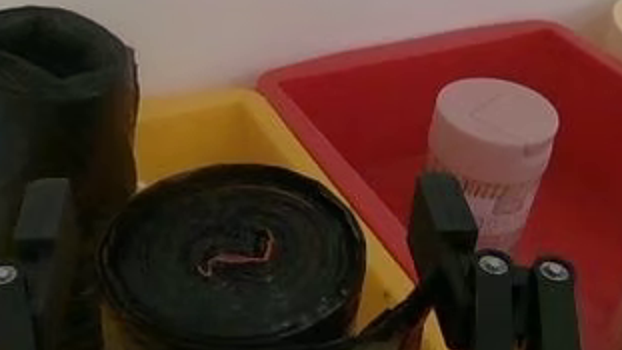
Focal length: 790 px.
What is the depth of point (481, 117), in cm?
33.7
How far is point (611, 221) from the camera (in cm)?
39.8
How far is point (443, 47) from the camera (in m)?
0.413
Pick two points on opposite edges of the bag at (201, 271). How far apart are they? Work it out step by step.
True span ~ 5.0 cm
Endpoints: (101, 274), (363, 268)
Apparent span = sqrt((363 - 101)**2 + (274 - 268)**2) = 262 px
